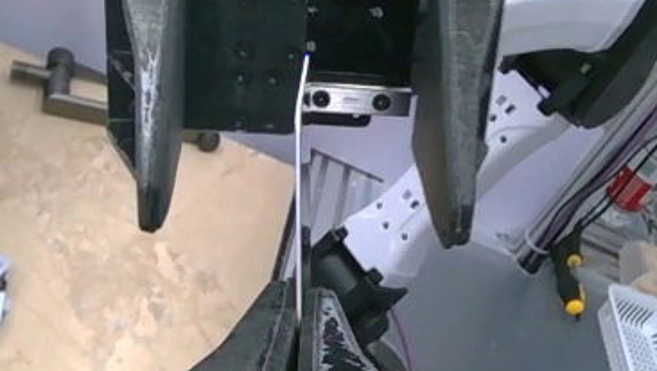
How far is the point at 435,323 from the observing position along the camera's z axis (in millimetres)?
835

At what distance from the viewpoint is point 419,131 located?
212 mm

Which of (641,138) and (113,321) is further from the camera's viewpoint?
(641,138)

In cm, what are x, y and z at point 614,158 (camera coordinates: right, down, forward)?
(32.8, -3.1, 87.4)

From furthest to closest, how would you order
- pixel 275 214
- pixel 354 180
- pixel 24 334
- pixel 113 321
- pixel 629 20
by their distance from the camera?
pixel 354 180 > pixel 275 214 > pixel 113 321 > pixel 24 334 > pixel 629 20

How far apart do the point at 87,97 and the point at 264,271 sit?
0.287 m

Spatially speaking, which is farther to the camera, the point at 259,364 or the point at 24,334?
the point at 24,334

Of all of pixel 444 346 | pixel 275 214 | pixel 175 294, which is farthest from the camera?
pixel 275 214

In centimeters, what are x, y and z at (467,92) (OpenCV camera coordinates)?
(3.4, -2.3, 18.6)

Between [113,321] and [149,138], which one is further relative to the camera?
[113,321]

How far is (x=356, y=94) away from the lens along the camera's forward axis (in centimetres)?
25.1

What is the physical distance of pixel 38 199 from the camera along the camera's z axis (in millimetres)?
745

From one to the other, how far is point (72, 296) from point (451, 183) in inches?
22.68

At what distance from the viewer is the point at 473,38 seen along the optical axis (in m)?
0.194

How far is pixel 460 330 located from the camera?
2.761 ft

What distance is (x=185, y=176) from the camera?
0.847 meters

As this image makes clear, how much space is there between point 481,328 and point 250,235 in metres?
0.277

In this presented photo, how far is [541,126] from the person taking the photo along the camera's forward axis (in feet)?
1.855

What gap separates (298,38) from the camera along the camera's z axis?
0.236 meters

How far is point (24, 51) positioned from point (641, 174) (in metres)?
0.817

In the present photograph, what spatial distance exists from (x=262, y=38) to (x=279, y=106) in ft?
0.075

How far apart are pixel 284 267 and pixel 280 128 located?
56.9 cm

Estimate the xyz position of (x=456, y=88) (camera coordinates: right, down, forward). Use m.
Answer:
(0.031, -0.023, 0.186)
